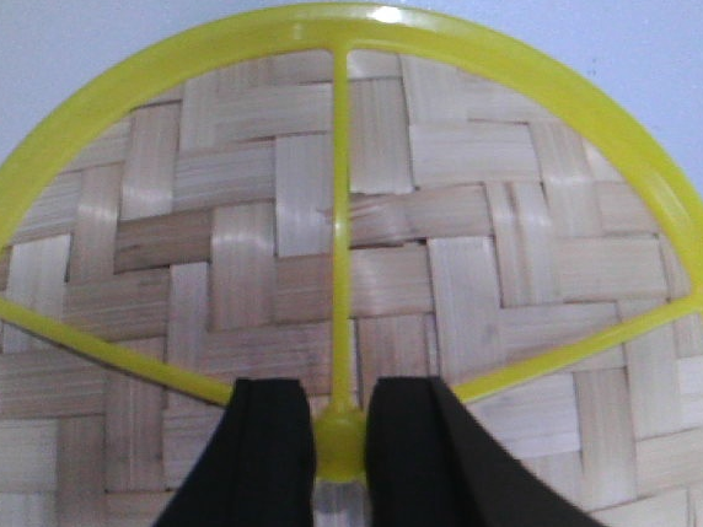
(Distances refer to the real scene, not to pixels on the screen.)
**Can you estimate how far the point at (294, 36) is from the point at (80, 150)?**
around 0.074 metres

**Please report the distance between the lens and the point at (455, 278).**
around 0.172 metres

**Quick one: depth of the point at (294, 36)?**
around 0.185 metres

**Is the separation between the point at (80, 150) and the camera under 0.1 metres? Return a boolean.**
false

**If you stretched a string from the point at (455, 278) straight to the point at (546, 335), how long would it be?**
around 0.030 metres

**At what distance from the camera does the point at (114, 103) appear?**
around 0.185 metres

